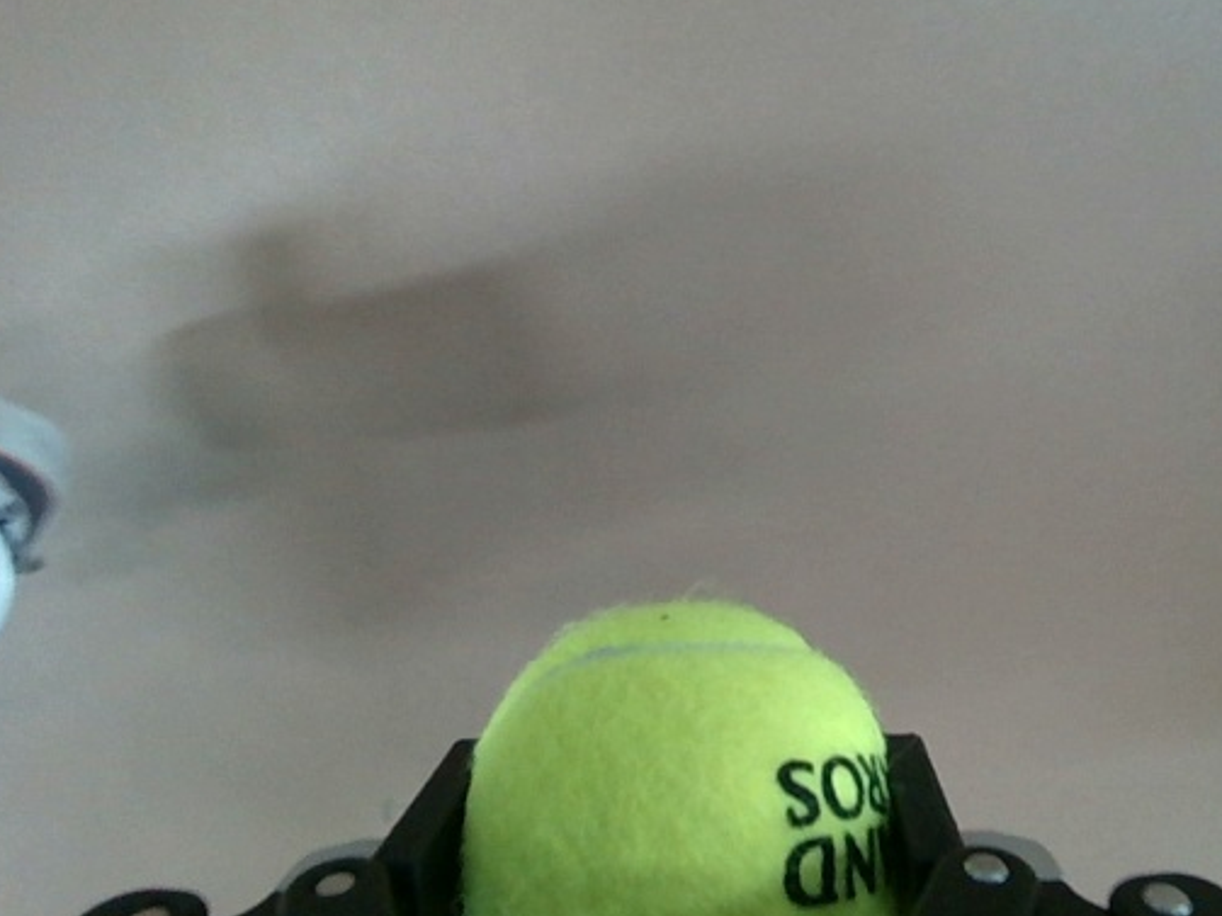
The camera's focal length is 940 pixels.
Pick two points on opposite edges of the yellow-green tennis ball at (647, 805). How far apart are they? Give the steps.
Physical span ≈ 5.9 cm
Endpoints: (467, 805), (887, 805)
Span in pixels = 887 - 467 = 420 px
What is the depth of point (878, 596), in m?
0.466
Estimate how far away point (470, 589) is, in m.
0.504
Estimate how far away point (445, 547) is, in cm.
49.6
